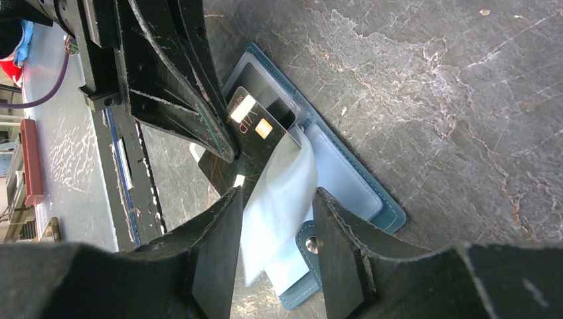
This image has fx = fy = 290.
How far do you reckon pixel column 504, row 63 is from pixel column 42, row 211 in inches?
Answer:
approx 32.8 in
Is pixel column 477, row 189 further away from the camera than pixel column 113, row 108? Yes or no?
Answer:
No.
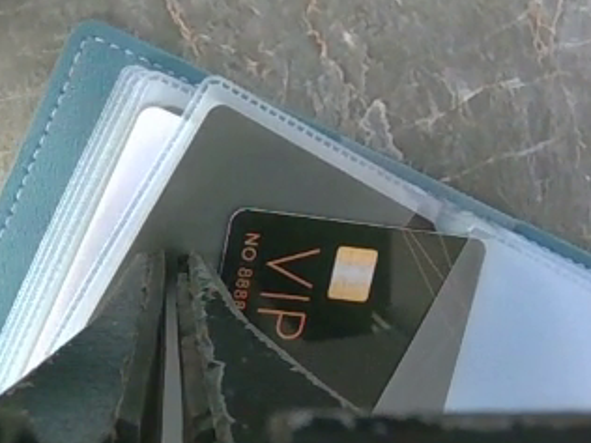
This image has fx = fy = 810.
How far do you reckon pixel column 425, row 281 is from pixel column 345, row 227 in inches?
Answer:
approx 0.8 in
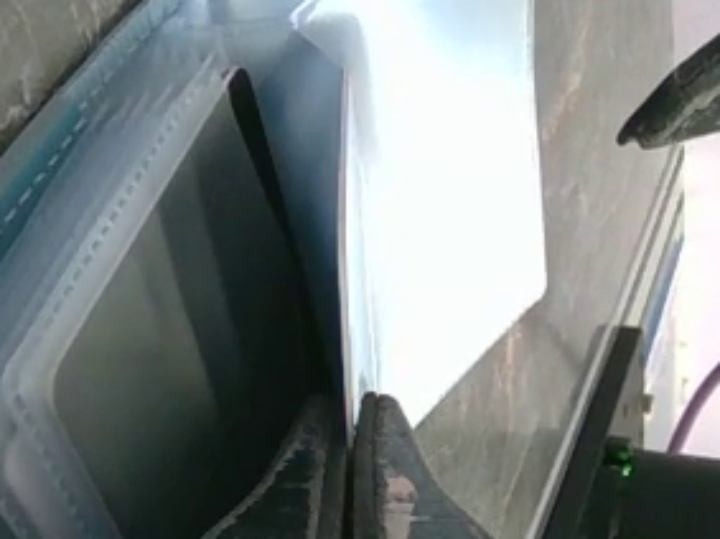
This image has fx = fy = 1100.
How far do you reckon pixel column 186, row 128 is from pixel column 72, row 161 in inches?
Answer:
approx 0.5 in
